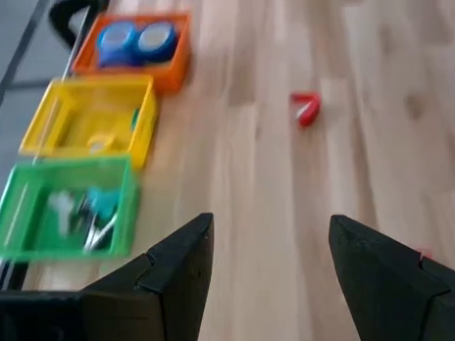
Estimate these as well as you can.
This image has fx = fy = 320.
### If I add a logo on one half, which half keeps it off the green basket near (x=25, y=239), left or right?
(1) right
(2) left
(1) right

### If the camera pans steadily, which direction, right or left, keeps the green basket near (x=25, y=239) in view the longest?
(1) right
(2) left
(2) left

